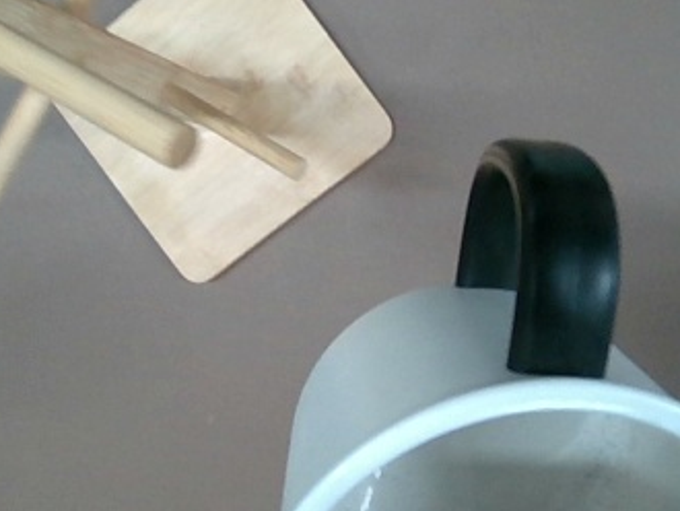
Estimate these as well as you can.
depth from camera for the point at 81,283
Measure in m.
0.514 meters.
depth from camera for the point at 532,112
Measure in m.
0.477 meters.
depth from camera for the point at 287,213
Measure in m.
0.488 meters.
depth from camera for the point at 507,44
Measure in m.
0.475 meters.
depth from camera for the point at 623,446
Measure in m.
0.181 meters.
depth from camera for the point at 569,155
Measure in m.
0.128 meters.
